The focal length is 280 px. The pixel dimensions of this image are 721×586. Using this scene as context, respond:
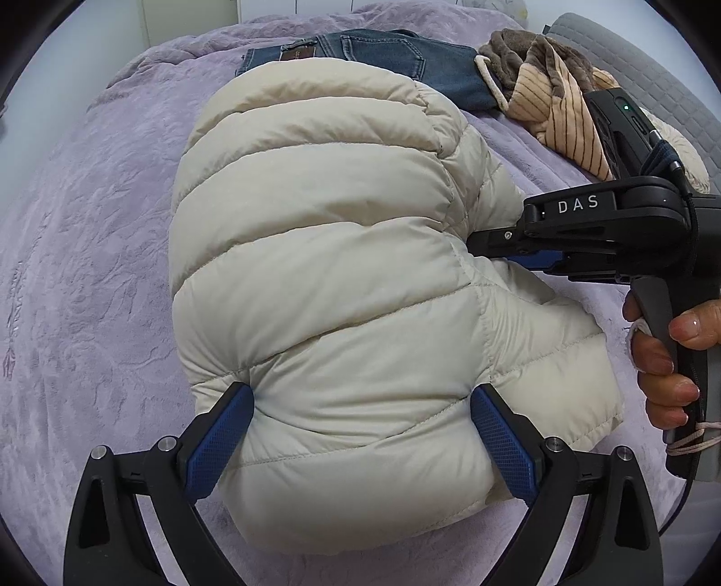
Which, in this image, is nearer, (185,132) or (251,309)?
(251,309)

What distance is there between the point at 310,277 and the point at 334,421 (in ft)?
0.168

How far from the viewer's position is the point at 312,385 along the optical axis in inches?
3.73

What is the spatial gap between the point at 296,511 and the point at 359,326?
0.077m

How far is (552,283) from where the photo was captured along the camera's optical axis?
20.2cm

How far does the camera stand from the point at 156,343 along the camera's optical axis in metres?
0.149

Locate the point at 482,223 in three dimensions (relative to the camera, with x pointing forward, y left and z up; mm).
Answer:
(165, -78, 55)

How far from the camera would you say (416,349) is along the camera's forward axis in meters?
0.100

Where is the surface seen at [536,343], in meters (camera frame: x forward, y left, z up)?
(0.120, -0.087, -0.018)

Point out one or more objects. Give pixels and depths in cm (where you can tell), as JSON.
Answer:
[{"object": "grey padded headboard", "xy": [640, 76]}, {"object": "purple bedspread", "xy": [81, 252]}, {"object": "cream puffer jacket", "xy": [324, 252], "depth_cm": 9.7}]

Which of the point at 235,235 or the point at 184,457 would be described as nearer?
the point at 184,457

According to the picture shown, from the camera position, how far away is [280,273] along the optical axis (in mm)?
95

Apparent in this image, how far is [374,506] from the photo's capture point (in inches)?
3.31

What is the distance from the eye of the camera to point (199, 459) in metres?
0.063

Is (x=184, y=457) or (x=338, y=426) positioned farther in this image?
(x=338, y=426)

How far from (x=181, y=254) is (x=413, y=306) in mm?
110

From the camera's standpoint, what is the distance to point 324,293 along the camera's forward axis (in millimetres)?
95
